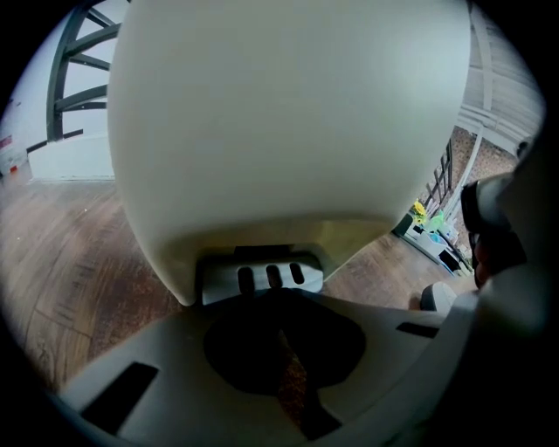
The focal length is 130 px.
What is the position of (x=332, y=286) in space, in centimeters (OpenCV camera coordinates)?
(7.5, 9.3, 17.2)

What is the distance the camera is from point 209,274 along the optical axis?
109 millimetres

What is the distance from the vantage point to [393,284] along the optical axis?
21.0 centimetres

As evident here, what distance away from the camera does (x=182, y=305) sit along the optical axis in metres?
0.099

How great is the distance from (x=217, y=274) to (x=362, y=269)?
24.6 centimetres

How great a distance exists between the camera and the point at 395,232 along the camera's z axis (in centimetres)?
48.4

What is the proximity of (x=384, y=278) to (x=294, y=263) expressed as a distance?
0.771 feet

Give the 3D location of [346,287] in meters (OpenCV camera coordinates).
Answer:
(0.101, 0.099, 0.177)

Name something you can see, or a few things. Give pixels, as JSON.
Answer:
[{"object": "grey pedal", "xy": [263, 278]}]

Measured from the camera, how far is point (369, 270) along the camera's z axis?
0.226 m

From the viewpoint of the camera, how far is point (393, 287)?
20.2 cm

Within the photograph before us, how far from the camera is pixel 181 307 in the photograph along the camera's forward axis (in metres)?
0.093

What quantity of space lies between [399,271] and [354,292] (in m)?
0.207

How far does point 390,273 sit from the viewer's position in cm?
23.7
